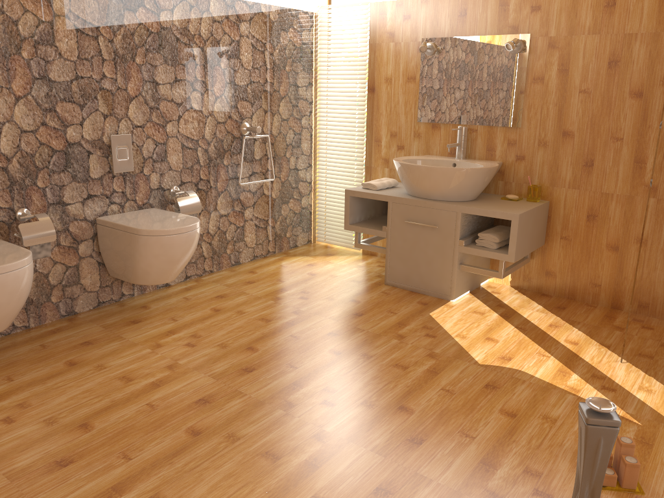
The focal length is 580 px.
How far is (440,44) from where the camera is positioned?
3.61m

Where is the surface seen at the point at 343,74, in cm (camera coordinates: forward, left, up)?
(410, -9, 124)

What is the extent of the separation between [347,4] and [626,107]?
197 cm

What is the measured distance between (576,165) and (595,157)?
11 cm

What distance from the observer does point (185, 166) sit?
3439mm

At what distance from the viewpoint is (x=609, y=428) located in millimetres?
1336

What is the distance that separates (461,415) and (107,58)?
7.91 feet

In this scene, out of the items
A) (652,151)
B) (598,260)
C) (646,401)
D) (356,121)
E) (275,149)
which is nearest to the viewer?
(646,401)

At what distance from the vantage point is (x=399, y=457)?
193cm

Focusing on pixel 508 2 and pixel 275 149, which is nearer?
pixel 508 2

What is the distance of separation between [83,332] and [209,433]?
1.17m

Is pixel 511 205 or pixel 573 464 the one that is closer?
pixel 573 464

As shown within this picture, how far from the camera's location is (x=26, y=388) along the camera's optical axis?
7.63ft

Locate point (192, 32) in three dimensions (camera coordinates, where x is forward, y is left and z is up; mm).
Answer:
(3311, 805, 1249)

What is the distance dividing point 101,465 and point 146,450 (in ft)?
0.47

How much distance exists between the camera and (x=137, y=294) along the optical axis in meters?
3.33

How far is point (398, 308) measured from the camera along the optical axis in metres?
3.24

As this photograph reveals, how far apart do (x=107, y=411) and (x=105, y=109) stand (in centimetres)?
159

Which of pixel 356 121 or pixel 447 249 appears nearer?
pixel 447 249

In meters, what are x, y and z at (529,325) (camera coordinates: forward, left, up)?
(3.03, -1.04, -0.41)

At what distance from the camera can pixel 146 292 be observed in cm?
338

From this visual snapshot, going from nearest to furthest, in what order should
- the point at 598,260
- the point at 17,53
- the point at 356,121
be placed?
the point at 17,53 → the point at 598,260 → the point at 356,121

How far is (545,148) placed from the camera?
3347 mm
